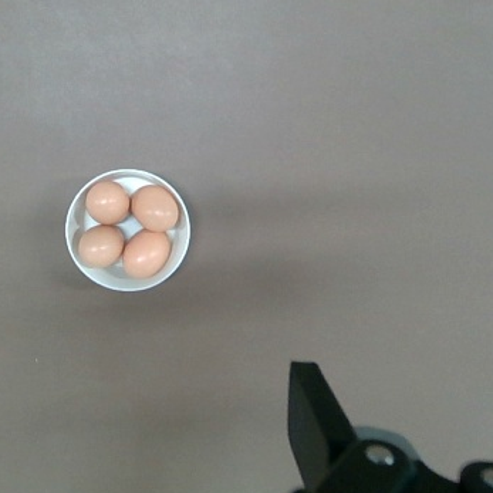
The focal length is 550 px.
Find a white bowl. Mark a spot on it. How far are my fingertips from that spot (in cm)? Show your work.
Where the fingertips would meet: at (132, 372), depth ≈ 16.4 cm
White bowl: at (112, 277), depth ≈ 53.9 cm
Ahead = object depth - fingertip depth = 53.9 - 16.4 = 37.5 cm
Right of the fingertips ≈ -4.3 cm
Down from the fingertips ≈ 4.3 cm
Total distance = √(ahead² + right² + down²) = √(37.5² + (-4.3)² + 4.3²) = 38.0 cm
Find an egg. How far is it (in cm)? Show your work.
Location: (147, 252)
Edge pixels: (147, 230), (147, 277)
Span in pixels = 277 - 230 = 47 px
Real span ≈ 4.5 cm
Depth = focal length × real span / span in pixels = 550 × 4.5 / 47 = 52.7 cm
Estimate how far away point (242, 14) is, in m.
0.550
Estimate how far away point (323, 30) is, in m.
0.553
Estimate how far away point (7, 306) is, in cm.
57.9
